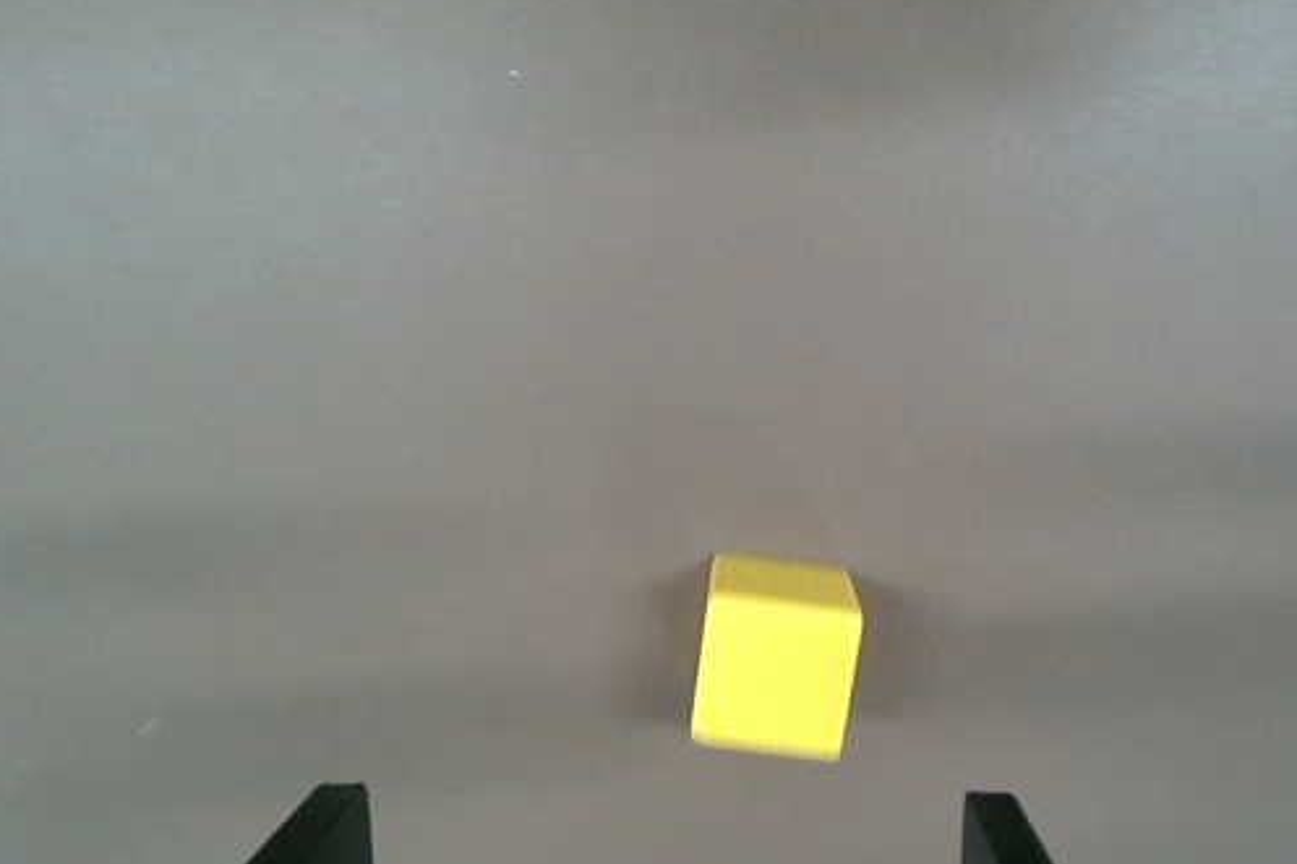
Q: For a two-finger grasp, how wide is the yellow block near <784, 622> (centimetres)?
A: approx. 4.8 centimetres
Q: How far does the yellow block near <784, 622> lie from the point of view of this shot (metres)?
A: approx. 0.319 metres
